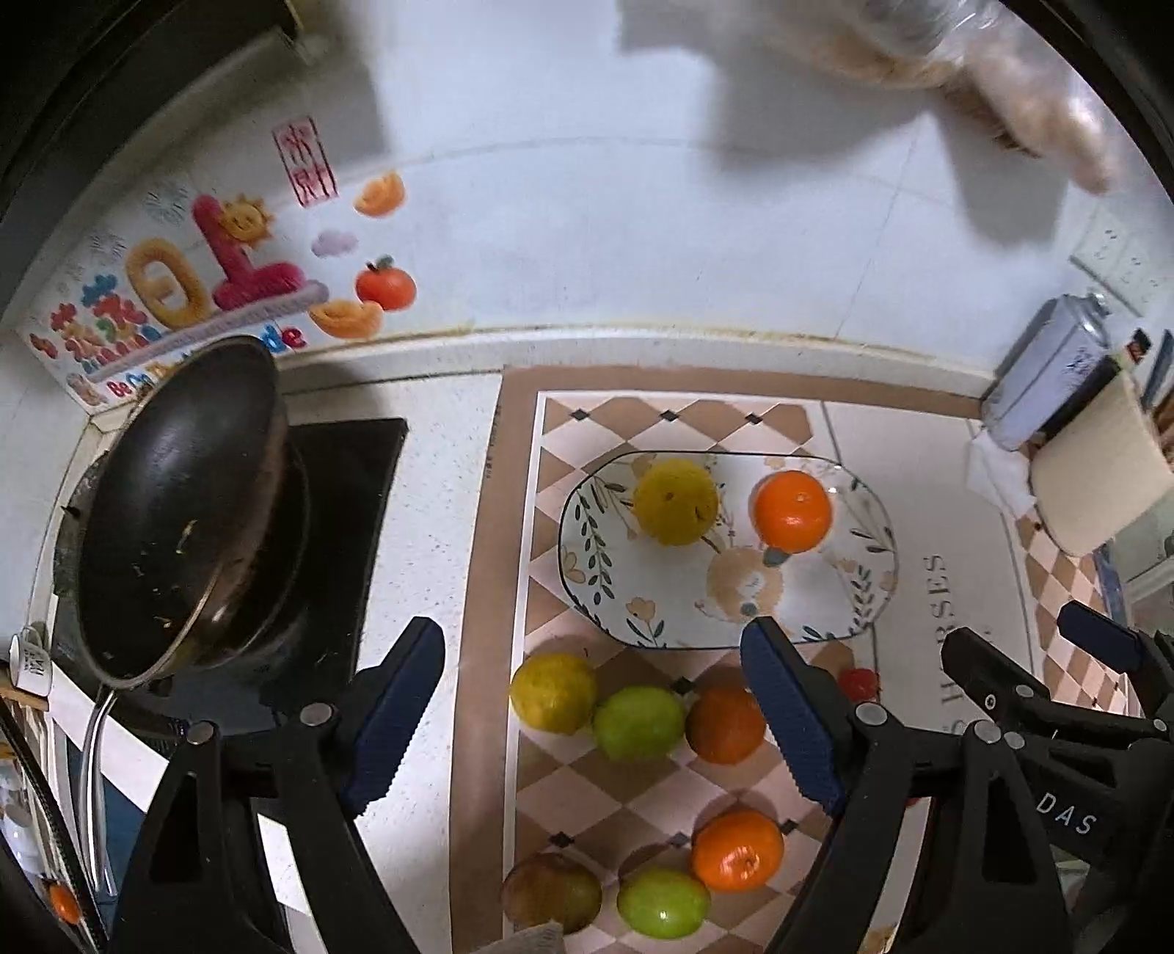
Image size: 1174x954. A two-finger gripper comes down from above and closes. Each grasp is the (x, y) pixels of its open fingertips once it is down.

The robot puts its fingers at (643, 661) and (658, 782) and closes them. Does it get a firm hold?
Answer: Yes

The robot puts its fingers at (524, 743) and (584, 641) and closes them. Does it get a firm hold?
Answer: Yes

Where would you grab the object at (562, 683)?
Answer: [[579, 752], [615, 666]]

